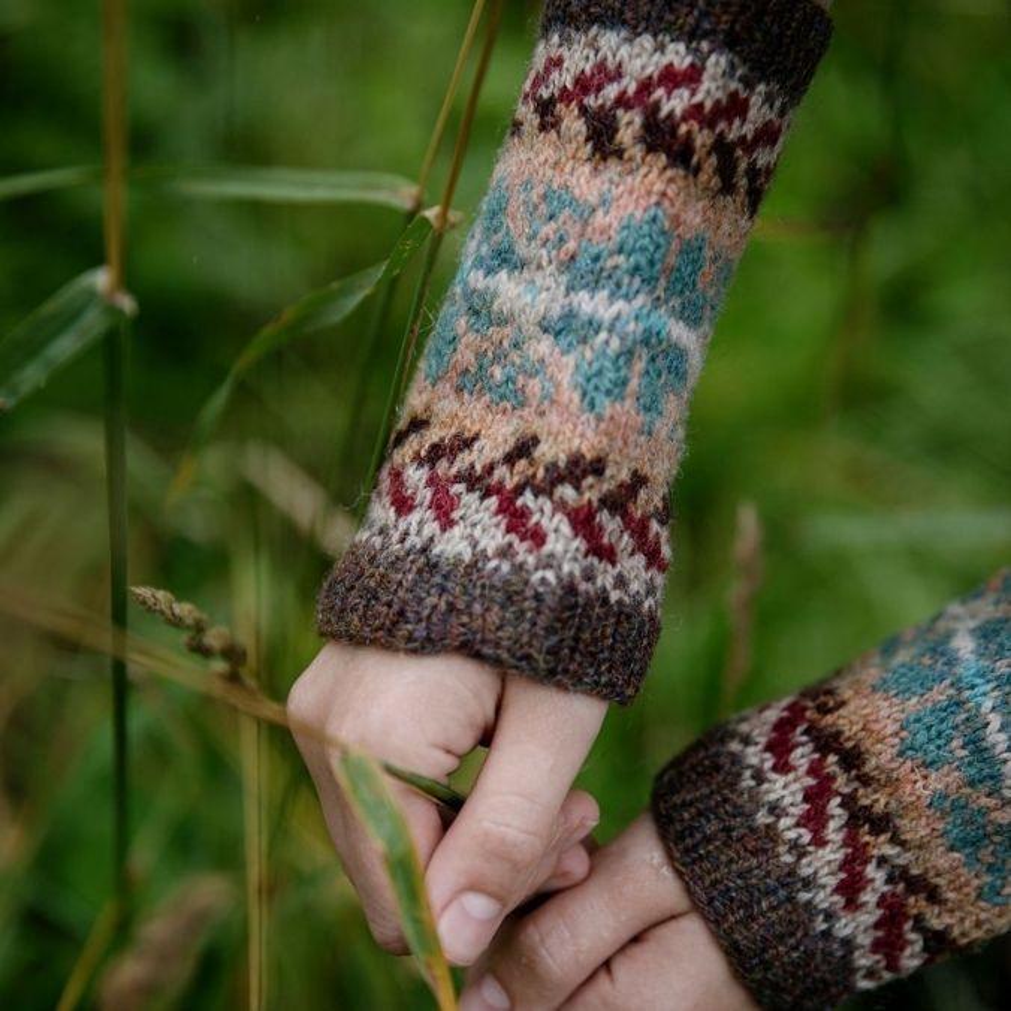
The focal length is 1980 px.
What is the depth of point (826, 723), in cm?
54.5
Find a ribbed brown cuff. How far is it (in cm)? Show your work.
Pixel: (488, 621)
Endpoints: (323, 585), (649, 654)
Span in pixels = sqrt((649 - 323)^2 + (654 - 585)^2) = 333 px
True span: about 8.2 cm
Depth = focal length * true span / span in pixels = 1980 * 8.2 / 333 = 48.8 cm
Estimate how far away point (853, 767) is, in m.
0.54
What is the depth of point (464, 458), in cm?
49.7
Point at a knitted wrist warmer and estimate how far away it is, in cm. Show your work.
Pixel: (857, 814)
Endpoints: (732, 960), (1010, 572)
Span in pixels = sqrt((1010 - 732)^2 + (960 - 572)^2) = 477 px
True span: about 12.9 cm
Depth = focal length * true span / span in pixels = 1980 * 12.9 / 477 = 53.5 cm
